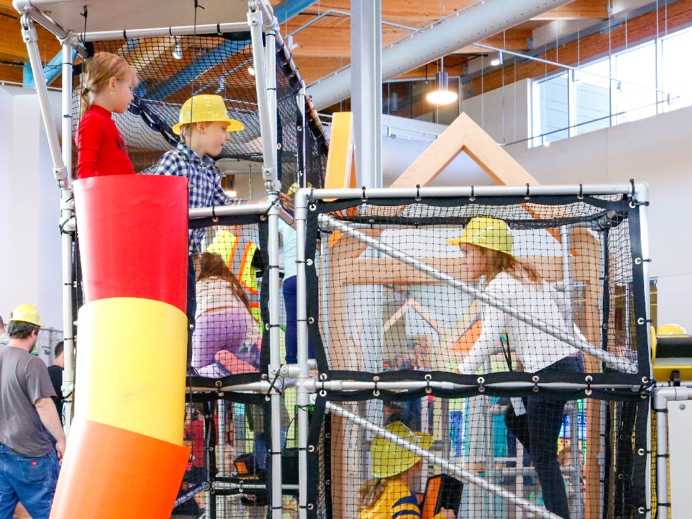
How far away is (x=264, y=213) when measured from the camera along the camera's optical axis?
3316mm

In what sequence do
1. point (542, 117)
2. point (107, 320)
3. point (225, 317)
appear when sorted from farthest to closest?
1. point (542, 117)
2. point (225, 317)
3. point (107, 320)

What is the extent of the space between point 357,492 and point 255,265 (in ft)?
3.73

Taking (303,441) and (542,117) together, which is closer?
(303,441)

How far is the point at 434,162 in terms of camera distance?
4.22m

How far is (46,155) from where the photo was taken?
13.2 meters

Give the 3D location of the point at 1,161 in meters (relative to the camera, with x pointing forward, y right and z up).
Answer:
(12.17, -5.28, 1.50)

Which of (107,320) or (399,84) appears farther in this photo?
(399,84)

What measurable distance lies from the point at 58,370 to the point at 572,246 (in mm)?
5445

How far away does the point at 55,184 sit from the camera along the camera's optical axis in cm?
1324

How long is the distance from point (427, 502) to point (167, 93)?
3.73 m

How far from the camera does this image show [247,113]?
5.52 m

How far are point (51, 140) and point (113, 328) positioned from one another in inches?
47.4

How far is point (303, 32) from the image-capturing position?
12.9 meters

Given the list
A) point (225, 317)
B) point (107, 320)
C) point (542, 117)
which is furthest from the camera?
point (542, 117)

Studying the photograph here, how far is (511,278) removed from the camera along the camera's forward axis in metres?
3.41

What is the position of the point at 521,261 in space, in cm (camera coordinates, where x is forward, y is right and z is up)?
(351, 80, -1)

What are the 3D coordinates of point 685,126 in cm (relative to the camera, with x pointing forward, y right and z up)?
(1272, 566, 222)

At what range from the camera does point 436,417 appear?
4.17 metres

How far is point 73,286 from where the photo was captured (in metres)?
3.62

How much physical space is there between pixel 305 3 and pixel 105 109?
710 cm

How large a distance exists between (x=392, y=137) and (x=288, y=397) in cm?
1092

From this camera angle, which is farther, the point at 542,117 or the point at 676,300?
the point at 542,117
